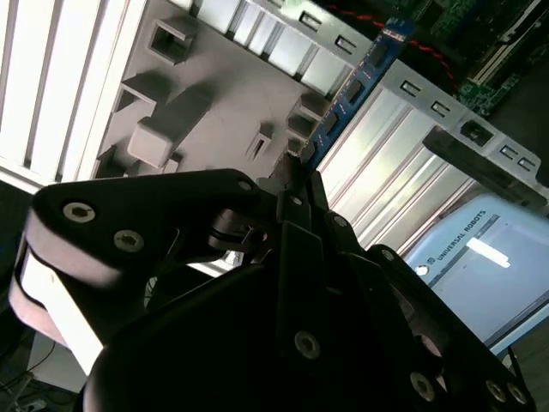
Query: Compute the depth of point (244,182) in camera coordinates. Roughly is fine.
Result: 5 inches.
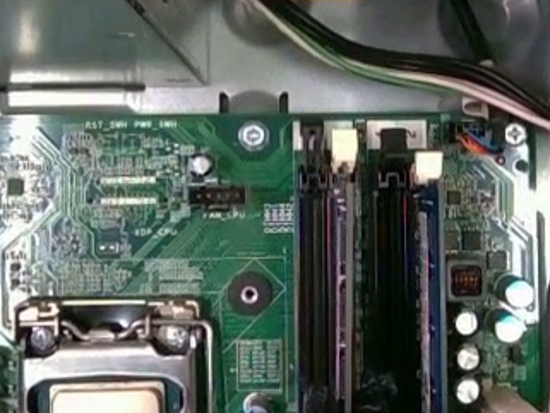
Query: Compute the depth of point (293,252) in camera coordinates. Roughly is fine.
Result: 7 inches.
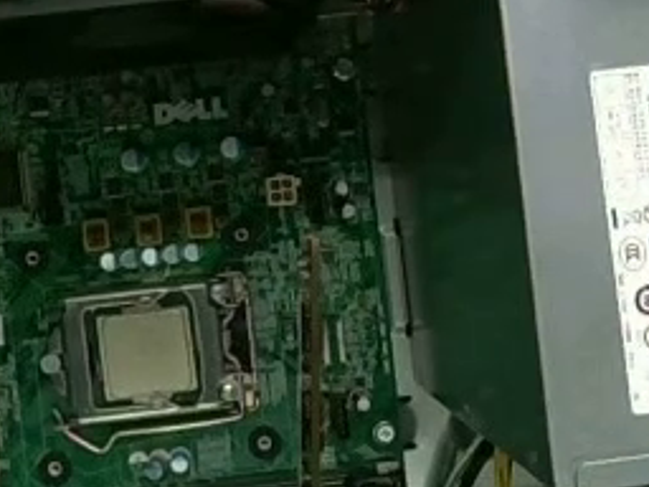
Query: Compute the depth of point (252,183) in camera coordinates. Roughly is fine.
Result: 14 inches.
